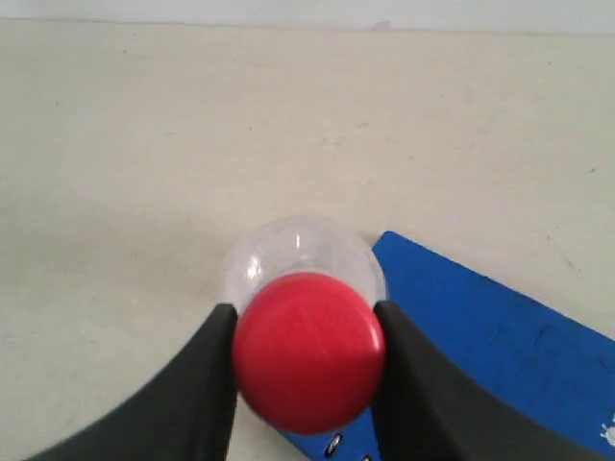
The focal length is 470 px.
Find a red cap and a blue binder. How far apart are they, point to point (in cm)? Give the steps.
Red cap: pixel (308, 343), depth ≈ 9.6 cm
Blue binder: pixel (536, 359), depth ≈ 27.5 cm
Difference in the image plane ≈ 14.5 cm
Depth difference = 27.5 − 9.6 = 17.9 cm
Total distance = √(difference in the image plane² + depth difference²) = √(14.5² + 17.9²) = 23.0 cm
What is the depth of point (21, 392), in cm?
35.5
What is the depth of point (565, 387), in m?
0.264
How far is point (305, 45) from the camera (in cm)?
50.3
